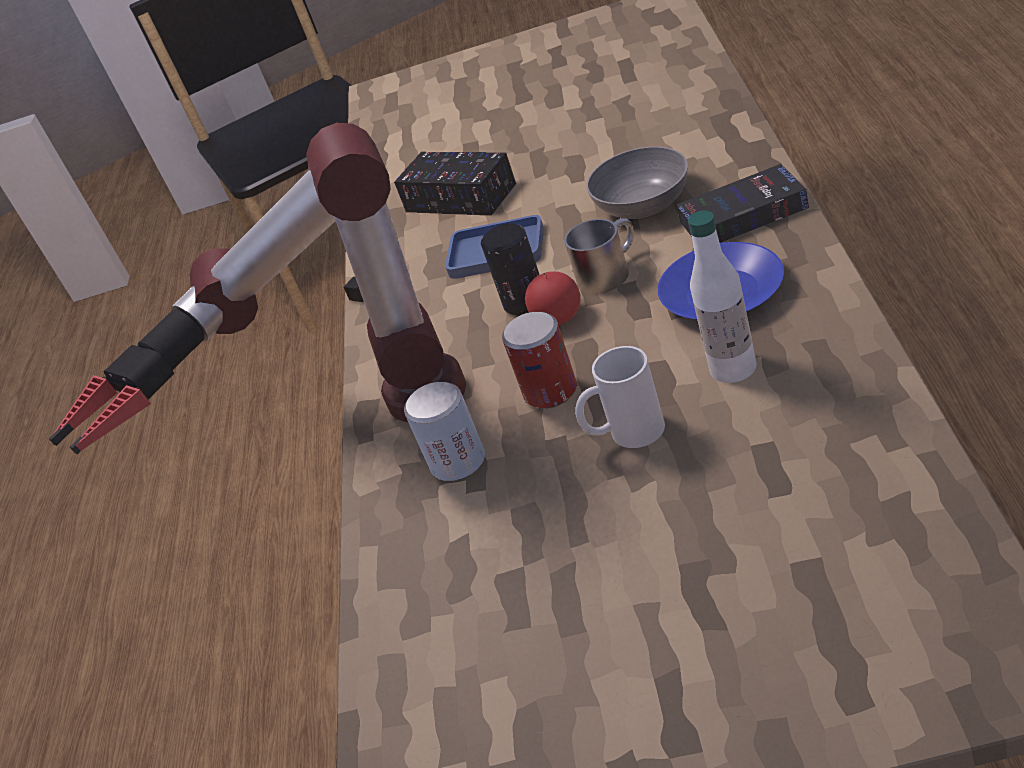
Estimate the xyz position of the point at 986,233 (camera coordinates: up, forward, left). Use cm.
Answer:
(34.5, 277.8, -108.8)

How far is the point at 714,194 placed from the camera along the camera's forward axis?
180.0cm

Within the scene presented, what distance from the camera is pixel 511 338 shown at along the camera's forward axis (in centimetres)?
154.0

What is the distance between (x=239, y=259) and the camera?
63.24 inches

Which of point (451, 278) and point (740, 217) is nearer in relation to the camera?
point (740, 217)

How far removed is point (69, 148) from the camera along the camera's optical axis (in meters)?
4.419

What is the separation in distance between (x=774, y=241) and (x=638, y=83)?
2.000 ft

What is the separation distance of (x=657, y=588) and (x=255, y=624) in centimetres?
138.6

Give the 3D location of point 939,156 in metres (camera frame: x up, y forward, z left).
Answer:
(0.574, 3.060, -1.079)

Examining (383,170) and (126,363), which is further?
(126,363)

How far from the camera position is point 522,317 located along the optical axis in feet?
5.144

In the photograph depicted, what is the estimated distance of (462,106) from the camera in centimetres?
234.2

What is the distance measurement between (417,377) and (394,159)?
0.774 meters

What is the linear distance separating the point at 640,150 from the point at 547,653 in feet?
3.043

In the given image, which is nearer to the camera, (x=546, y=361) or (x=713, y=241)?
(x=713, y=241)

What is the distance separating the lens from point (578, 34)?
2.443 metres

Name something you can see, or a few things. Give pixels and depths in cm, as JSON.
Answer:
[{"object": "mug", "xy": [624, 398], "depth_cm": 143.5}, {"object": "can", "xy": [539, 359], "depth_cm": 153.3}]

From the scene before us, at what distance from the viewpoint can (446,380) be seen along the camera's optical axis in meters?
1.638
